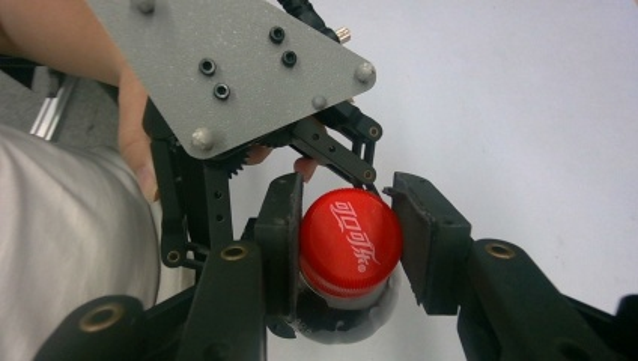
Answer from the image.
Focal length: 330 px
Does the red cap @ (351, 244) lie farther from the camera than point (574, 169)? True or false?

False.

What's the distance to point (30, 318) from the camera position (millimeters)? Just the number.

221

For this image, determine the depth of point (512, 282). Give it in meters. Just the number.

0.060

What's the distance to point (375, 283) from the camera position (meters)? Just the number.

0.085

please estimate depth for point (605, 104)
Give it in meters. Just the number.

0.341

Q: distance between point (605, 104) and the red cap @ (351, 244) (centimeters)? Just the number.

39.9

